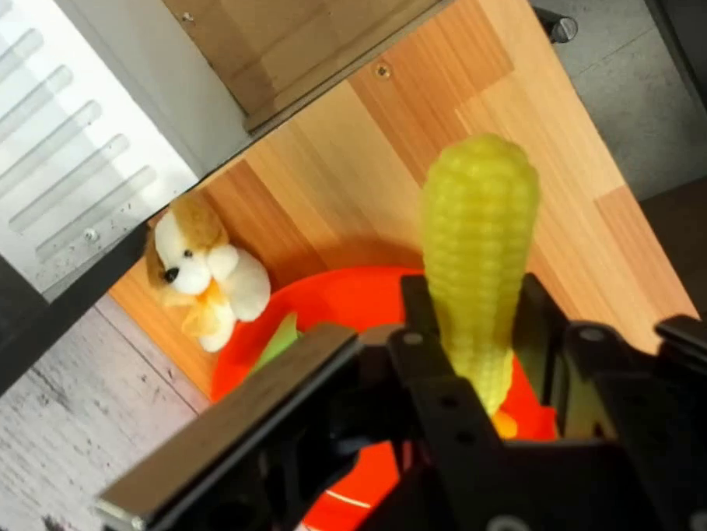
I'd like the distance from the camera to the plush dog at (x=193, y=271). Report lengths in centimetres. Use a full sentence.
The camera is separated from the plush dog at (x=193, y=271) by 25.3 centimetres.
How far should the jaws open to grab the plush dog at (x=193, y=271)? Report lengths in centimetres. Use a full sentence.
The true width of the plush dog at (x=193, y=271) is 4.2 centimetres.
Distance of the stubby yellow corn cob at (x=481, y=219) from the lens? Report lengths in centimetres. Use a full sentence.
Looking through the camera, the stubby yellow corn cob at (x=481, y=219) is about 13.9 centimetres away.
